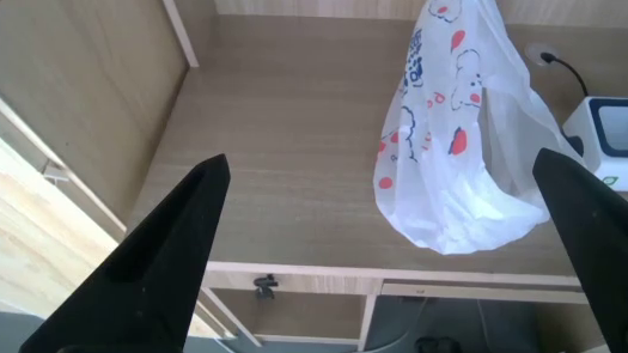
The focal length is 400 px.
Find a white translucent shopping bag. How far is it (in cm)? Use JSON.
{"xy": [463, 127], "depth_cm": 40.5}
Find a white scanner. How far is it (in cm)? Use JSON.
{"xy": [625, 139], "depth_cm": 49.9}
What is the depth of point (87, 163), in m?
0.448
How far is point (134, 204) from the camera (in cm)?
54.1
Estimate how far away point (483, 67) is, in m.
0.430
